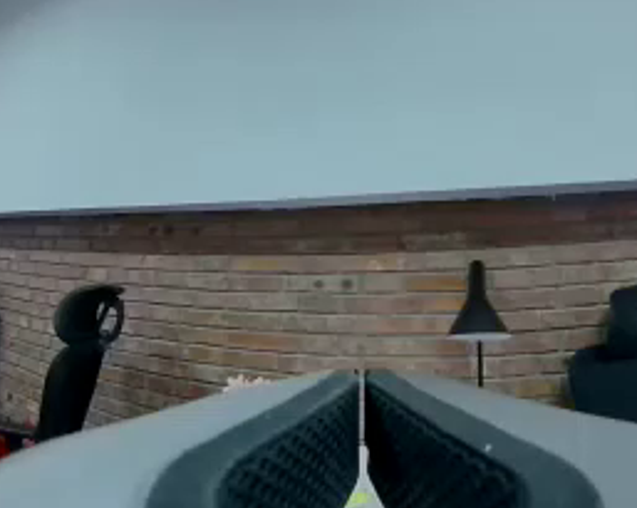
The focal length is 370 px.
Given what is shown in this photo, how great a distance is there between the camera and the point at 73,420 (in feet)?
3.007

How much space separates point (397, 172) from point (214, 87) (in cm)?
71.8

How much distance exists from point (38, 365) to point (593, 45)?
2403 millimetres

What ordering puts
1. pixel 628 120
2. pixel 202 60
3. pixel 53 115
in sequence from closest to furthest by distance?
pixel 628 120 → pixel 202 60 → pixel 53 115

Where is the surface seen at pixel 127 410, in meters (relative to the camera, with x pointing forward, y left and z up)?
(1.274, 0.684, -0.575)

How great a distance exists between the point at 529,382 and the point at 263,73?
4.068ft

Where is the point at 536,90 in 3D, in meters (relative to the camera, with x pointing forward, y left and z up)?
(0.869, -0.610, 0.444)

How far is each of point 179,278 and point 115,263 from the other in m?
0.326

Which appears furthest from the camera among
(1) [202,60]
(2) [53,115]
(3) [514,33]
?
(2) [53,115]

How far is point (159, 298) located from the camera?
4.256 feet

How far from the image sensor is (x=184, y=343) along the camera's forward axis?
124.2cm

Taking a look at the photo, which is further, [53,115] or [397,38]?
[53,115]

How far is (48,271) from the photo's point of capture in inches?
59.56

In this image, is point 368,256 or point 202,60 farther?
point 202,60

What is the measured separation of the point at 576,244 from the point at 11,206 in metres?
2.205

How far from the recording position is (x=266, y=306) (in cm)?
117.3

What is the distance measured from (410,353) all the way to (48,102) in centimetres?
188.8

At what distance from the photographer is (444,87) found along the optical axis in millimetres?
953

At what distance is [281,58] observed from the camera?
113.4 cm

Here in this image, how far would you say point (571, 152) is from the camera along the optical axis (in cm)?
82.4

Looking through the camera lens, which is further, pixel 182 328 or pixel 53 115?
pixel 53 115

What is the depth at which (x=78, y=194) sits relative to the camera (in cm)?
131.8

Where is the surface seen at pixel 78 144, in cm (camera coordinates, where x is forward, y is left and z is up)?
(136.9, 99.9, 41.3)
